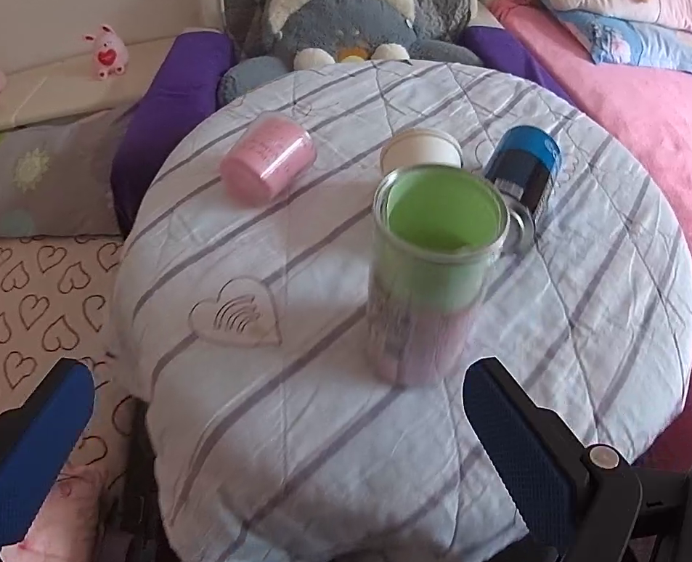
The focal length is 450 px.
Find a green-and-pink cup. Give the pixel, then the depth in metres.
(420, 282), 0.21 m
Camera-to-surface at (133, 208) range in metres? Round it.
0.70
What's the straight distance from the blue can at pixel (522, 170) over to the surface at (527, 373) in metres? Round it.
0.16
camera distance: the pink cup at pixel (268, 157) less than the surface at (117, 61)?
yes
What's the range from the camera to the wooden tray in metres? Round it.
not found
